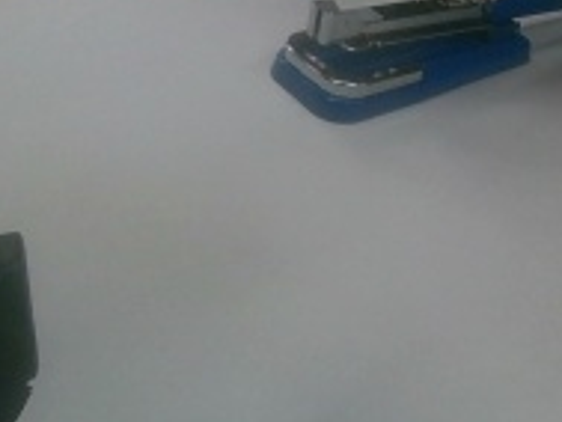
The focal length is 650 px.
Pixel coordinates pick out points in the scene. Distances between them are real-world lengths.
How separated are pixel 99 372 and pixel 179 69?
167mm

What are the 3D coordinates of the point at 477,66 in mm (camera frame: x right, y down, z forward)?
(94, -69, 314)

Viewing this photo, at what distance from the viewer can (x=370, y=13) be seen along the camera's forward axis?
0.288 m

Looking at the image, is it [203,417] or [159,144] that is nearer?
[203,417]

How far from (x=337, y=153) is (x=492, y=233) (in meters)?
0.068

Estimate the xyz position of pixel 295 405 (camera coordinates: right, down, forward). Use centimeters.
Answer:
(0.4, 5.3, 17.5)

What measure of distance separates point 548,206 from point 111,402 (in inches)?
6.95

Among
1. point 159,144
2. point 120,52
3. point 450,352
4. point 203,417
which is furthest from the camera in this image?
point 120,52

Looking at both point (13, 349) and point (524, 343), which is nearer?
point (13, 349)

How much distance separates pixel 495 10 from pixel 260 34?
117 mm

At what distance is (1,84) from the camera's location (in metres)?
0.279

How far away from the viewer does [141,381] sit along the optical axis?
17.6 cm

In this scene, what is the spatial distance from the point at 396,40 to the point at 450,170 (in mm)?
69

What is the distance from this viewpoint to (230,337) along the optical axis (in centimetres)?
19.0

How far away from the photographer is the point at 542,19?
0.381 m

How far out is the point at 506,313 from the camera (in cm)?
20.8

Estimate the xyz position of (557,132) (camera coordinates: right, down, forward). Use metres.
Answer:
(0.123, -0.035, 0.291)

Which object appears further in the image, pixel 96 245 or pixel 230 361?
pixel 96 245

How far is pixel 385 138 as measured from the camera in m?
0.276

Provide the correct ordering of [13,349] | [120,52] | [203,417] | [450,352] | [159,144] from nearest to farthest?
1. [13,349]
2. [203,417]
3. [450,352]
4. [159,144]
5. [120,52]

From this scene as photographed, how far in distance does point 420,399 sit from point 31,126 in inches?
7.16

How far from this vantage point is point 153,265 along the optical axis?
8.20 inches

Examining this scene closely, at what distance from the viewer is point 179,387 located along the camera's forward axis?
176 mm
